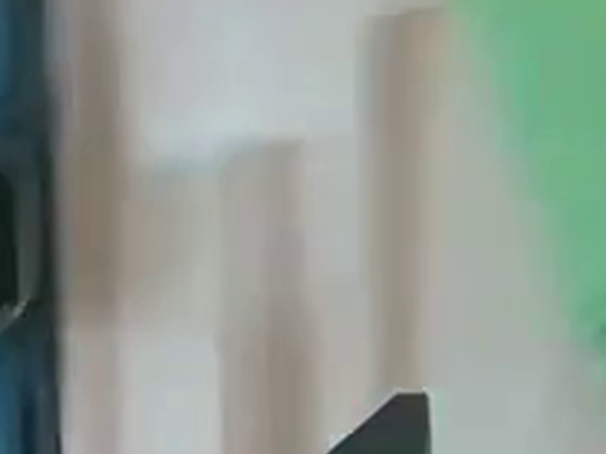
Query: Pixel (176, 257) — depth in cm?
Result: 24.6 cm
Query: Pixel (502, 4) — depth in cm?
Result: 19.5 cm
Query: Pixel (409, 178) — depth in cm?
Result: 20.8 cm
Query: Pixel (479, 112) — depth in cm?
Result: 19.8 cm
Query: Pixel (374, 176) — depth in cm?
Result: 21.3 cm
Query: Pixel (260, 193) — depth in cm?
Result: 23.1 cm
